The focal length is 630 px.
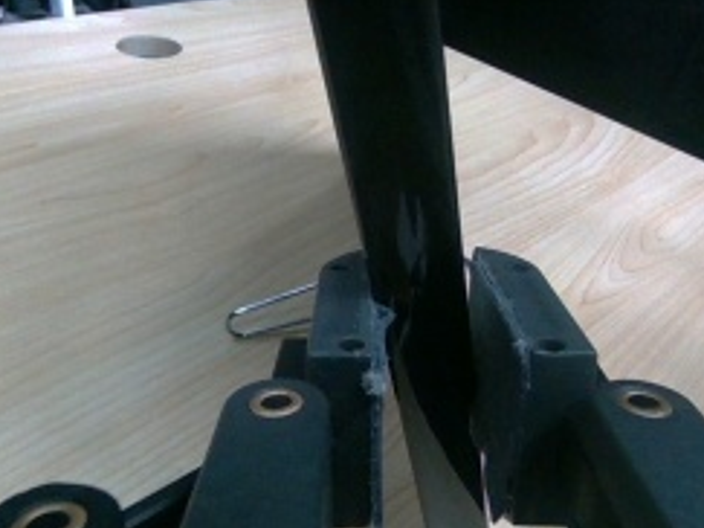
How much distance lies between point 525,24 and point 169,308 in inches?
51.19

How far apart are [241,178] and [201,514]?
324mm

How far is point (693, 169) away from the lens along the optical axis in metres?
0.46

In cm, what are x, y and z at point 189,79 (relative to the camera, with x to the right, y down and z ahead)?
(-11.8, -13.4, 46.7)

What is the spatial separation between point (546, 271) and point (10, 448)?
25.8cm

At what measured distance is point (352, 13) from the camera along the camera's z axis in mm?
72

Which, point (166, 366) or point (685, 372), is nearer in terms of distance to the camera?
point (166, 366)

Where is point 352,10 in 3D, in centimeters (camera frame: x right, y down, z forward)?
(0.0, -2.8, 7.2)

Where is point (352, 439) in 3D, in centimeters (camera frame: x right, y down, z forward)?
(0.0, 2.3, 8.1)

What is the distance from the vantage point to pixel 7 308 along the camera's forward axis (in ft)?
0.86

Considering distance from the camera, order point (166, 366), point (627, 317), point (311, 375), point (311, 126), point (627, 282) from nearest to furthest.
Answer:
1. point (311, 375)
2. point (166, 366)
3. point (627, 317)
4. point (627, 282)
5. point (311, 126)

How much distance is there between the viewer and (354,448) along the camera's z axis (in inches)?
3.20

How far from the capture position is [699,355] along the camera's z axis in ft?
0.97

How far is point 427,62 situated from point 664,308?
0.29 m

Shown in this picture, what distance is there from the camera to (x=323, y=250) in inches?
12.69

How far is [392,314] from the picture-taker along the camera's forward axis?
0.09 m

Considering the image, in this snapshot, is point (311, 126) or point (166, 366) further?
point (311, 126)

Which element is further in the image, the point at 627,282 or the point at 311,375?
the point at 627,282

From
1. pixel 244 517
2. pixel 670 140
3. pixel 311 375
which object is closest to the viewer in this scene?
pixel 244 517

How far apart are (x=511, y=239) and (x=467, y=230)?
0.082 ft

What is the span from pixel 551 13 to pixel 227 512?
1437 mm

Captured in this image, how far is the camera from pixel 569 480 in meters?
0.08

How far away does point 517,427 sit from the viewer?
0.08 metres
